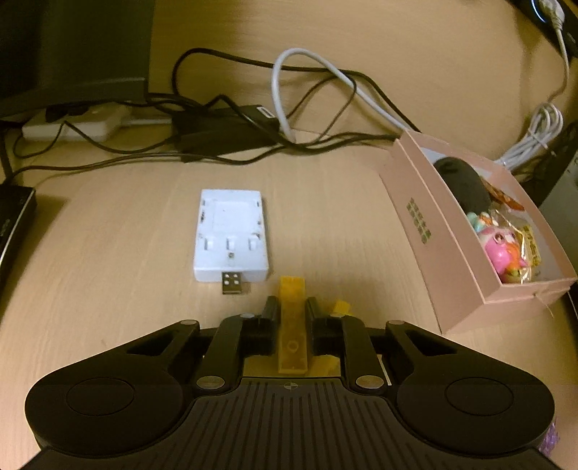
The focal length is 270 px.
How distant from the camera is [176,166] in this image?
0.811 ft

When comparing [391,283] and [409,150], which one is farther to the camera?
[409,150]

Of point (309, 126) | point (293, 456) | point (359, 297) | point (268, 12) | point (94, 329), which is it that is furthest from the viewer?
point (309, 126)

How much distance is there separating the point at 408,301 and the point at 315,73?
10.48 inches

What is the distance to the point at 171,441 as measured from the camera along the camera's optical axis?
39 millimetres

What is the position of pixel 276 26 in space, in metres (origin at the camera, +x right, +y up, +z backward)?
(-0.015, 0.236, -0.233)

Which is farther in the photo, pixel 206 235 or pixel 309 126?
pixel 309 126

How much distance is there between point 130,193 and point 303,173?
0.566ft

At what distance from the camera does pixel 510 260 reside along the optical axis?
15.4 centimetres

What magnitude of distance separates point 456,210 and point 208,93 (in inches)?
11.84

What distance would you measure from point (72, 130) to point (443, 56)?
47.7 centimetres

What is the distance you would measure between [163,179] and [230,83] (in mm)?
150

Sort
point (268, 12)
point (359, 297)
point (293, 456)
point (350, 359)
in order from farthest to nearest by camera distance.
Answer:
point (268, 12)
point (359, 297)
point (350, 359)
point (293, 456)

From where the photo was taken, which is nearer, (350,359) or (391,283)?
(350,359)

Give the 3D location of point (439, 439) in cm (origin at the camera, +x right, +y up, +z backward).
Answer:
(3.1, -4.1, -3.7)

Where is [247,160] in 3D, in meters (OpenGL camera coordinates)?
(-0.044, 0.081, -0.271)

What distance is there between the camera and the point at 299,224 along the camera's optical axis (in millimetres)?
226

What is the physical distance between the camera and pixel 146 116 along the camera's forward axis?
288 millimetres

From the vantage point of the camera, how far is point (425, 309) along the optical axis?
0.19 m

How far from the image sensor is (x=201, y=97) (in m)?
0.29

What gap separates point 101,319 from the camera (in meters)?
0.14

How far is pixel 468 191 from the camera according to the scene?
21.7 cm

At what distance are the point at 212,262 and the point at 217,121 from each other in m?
0.17
